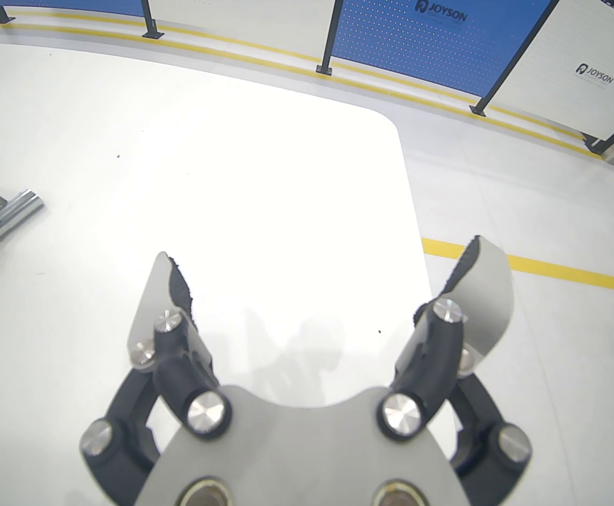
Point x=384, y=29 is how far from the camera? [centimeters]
Looks like 192.5 centimeters.

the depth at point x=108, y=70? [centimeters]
Estimated at 35.4 centimeters.

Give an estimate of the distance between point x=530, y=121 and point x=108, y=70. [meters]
About 3.528 meters apart.

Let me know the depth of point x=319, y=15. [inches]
About 74.6 inches.

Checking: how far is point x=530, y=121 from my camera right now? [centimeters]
Around 246.3 centimeters.

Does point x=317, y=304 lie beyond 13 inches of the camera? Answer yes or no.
no

